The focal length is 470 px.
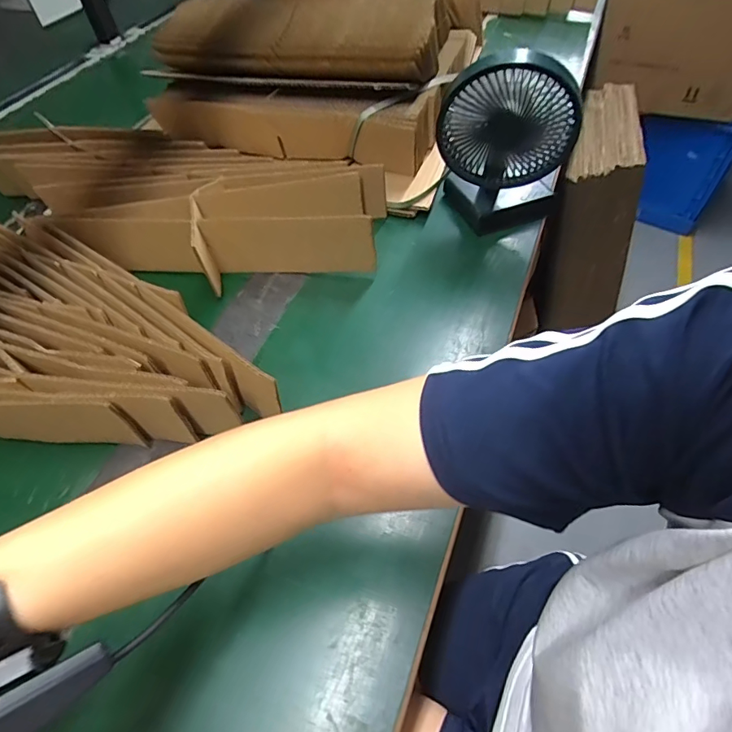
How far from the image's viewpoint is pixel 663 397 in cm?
19.9

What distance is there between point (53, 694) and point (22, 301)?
0.42m

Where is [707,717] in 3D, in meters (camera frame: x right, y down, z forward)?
(0.132, 0.136, 0.180)

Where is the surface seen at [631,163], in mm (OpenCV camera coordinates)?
(643, -489, 1131)

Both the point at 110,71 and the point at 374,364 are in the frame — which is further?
the point at 110,71

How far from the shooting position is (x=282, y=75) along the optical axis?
69.3 cm

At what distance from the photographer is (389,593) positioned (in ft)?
1.31

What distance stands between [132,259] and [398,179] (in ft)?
1.33

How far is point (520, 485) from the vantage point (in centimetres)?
22.8

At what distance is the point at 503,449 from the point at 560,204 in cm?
109.4

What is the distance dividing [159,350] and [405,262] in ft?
1.12

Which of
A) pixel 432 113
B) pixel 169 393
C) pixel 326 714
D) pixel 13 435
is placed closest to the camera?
pixel 326 714

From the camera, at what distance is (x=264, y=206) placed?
2.079ft

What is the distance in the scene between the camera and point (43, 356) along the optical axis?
46.0 centimetres

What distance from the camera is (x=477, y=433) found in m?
0.23

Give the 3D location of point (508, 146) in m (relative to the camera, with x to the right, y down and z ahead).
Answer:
(0.182, -0.280, 0.596)

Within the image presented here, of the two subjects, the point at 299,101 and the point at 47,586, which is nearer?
the point at 47,586

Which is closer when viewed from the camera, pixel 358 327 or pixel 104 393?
pixel 104 393

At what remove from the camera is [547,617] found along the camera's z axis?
27.9 cm

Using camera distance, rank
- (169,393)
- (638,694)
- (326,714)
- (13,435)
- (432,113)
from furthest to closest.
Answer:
(432,113), (13,435), (169,393), (326,714), (638,694)

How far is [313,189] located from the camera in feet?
2.04

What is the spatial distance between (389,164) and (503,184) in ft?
0.58

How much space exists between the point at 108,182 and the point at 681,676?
76.1 centimetres
